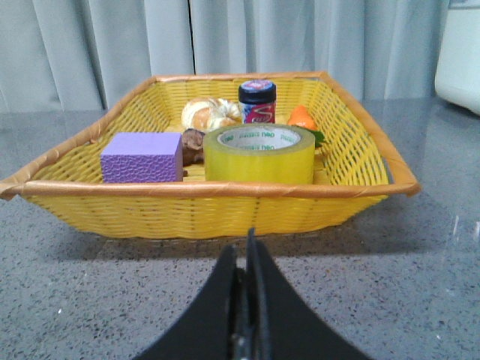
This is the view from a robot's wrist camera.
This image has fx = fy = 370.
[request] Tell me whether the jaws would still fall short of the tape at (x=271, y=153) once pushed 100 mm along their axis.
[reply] yes
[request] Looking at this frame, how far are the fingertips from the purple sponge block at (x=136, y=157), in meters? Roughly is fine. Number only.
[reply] 0.21
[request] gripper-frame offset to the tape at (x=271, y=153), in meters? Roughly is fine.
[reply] 0.02 right, 0.03 down and 0.21 forward
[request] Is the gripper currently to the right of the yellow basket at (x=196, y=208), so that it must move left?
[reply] yes
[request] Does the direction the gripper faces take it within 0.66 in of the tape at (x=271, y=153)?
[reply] no
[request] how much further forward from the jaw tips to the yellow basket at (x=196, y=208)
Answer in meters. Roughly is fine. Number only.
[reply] 0.14
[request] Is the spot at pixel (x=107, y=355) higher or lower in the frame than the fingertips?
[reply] lower
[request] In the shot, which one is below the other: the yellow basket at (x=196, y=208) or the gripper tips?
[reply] the gripper tips
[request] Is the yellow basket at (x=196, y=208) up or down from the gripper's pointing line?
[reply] down
